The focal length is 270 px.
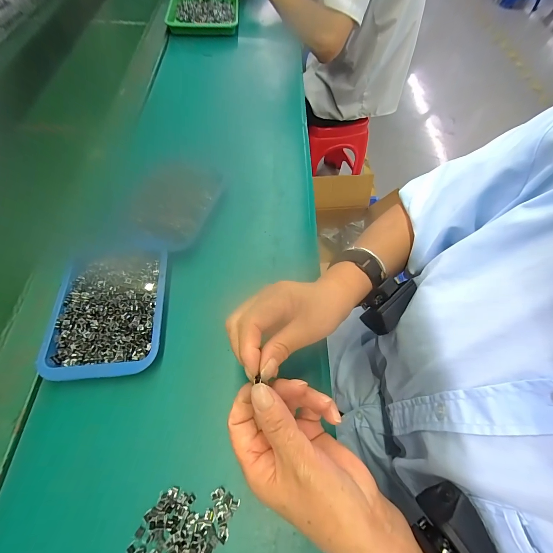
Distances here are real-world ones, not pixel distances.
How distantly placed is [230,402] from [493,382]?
0.268 metres

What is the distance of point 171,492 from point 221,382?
121 millimetres

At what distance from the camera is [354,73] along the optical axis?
0.906 meters

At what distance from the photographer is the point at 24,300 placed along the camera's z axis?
1.075 ft

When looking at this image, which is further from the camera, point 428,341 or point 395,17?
point 395,17

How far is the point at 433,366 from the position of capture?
0.236m

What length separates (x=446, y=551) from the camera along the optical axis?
0.171 meters

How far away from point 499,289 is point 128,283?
1.137ft

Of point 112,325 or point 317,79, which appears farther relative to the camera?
point 317,79

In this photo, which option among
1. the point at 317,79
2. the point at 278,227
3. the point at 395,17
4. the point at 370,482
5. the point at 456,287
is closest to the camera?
the point at 370,482

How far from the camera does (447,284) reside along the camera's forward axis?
243 millimetres

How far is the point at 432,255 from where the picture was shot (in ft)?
0.929

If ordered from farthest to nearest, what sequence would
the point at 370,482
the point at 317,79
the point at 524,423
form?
the point at 317,79, the point at 370,482, the point at 524,423

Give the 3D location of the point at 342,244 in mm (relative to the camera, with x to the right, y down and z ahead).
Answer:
(296, -143, 1211)

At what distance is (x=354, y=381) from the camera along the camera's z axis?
1.320 ft

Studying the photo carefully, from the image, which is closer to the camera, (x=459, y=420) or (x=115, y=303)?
(x=459, y=420)

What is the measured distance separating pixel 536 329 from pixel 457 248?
94mm

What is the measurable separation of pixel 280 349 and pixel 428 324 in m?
0.142

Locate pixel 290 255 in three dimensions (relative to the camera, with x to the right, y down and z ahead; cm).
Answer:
(1.9, -2.7, 36.1)

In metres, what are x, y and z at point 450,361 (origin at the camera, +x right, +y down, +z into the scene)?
(0.141, 0.069, 0.221)

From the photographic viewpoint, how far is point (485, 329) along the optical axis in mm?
199

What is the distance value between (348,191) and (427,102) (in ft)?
5.836

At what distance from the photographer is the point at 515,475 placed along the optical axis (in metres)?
0.159
